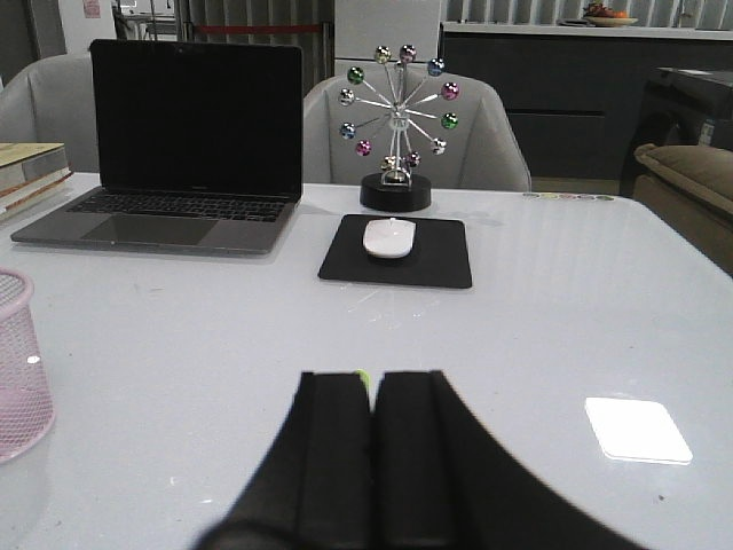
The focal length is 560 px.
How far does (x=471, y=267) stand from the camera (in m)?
0.628

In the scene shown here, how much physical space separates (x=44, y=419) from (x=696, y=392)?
46.2 cm

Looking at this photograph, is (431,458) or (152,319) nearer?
(431,458)

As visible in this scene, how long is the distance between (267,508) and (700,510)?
13.50 inches

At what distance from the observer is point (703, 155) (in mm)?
1415

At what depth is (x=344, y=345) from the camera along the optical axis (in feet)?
1.562

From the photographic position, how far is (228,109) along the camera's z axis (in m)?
0.796

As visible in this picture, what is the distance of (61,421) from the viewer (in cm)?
38.4

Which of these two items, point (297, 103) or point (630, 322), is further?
point (297, 103)

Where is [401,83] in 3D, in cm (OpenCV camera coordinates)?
(6.2, -28.6, 90.6)

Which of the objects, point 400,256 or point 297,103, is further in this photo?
point 297,103

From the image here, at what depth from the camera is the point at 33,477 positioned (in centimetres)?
33.9

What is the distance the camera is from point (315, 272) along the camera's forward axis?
0.609 meters

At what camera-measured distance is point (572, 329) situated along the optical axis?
0.510 meters

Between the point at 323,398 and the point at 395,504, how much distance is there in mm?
28

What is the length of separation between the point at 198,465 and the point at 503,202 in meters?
0.617

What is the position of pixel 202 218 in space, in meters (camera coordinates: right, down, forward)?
(-0.205, -0.056, 0.723)
